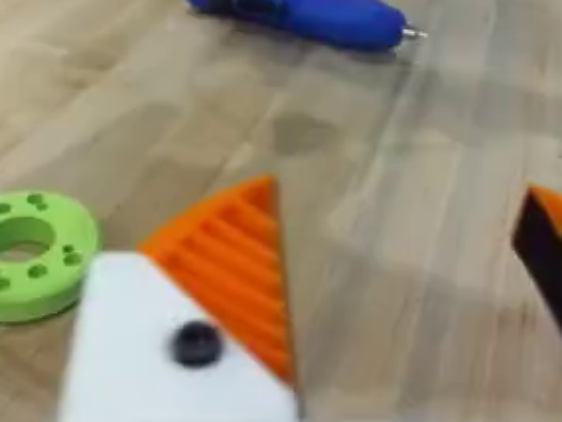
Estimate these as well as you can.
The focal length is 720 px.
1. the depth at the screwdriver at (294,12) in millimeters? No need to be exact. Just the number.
628
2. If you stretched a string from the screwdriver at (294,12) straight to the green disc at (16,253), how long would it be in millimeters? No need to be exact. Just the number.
346
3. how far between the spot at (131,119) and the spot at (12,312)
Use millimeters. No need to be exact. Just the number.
204
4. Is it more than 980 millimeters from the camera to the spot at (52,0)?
No
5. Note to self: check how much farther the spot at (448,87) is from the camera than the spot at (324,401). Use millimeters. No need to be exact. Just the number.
253
